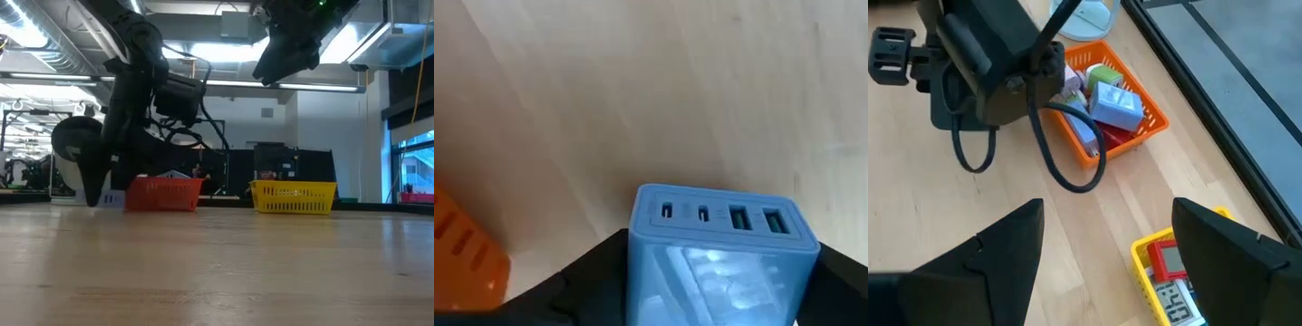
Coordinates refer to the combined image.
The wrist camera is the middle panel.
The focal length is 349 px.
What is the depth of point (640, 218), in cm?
8.4
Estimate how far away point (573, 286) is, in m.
0.068
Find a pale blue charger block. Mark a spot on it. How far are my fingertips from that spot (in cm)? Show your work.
Where the fingertips would meet: pixel (706, 245), depth: about 11.0 cm
Pale blue charger block: pixel (720, 260), depth: about 8.0 cm
Forward = object depth - fingertip depth = 8.0 - 11.0 = -3.0 cm
Right of the fingertips: about 0.0 cm
Down from the fingertips: about -0.2 cm
Distance = sqrt(forward^2 + right^2 + down^2) = sqrt((-3.0)^2 + 0.0^2 + (-0.2)^2) = 3.0 cm
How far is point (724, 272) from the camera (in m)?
0.081
